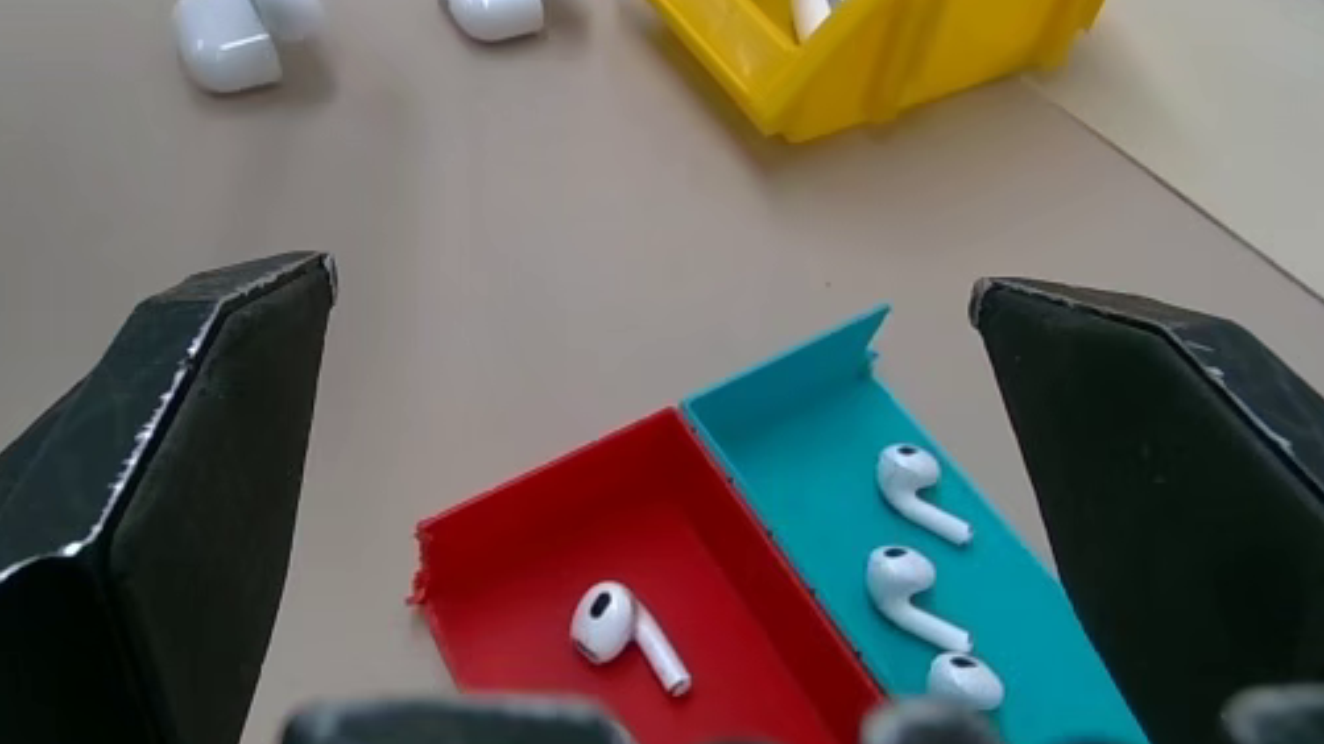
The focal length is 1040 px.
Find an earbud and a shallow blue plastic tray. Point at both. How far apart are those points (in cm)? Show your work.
Earbud: at (905, 473), depth: about 27.3 cm
Shallow blue plastic tray: at (800, 428), depth: about 28.9 cm
Difference across the image: about 2.6 cm
Depth difference = 28.9 - 27.3 = 1.6 cm
Straight-line distance = sqrt(difference across the image^2 + depth difference^2) = sqrt(2.6^2 + 1.6^2) = 3.1 cm
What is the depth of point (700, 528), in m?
0.261
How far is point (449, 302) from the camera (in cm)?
31.6
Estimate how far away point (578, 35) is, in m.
0.411
